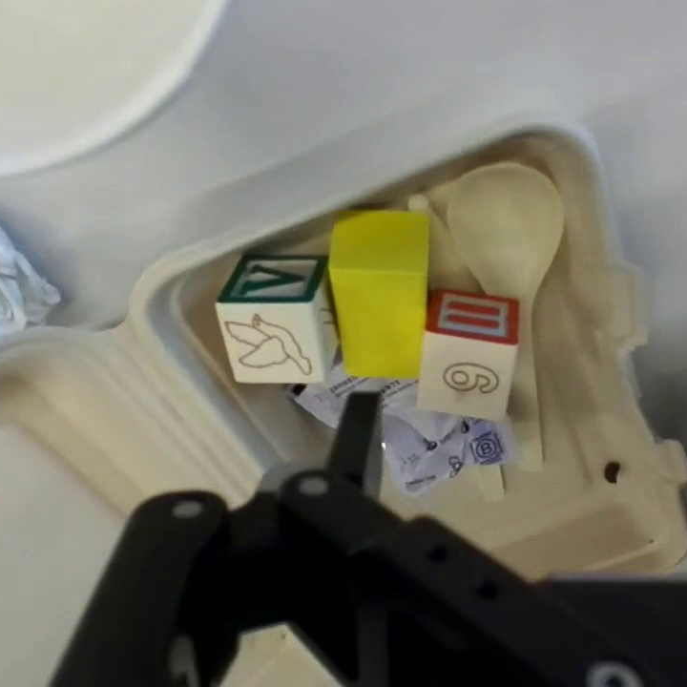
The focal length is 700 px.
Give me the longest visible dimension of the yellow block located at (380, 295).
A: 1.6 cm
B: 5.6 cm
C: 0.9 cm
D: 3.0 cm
B
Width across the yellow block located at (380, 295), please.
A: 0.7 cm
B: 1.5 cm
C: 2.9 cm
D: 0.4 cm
C
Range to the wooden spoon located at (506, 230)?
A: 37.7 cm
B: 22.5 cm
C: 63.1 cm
B
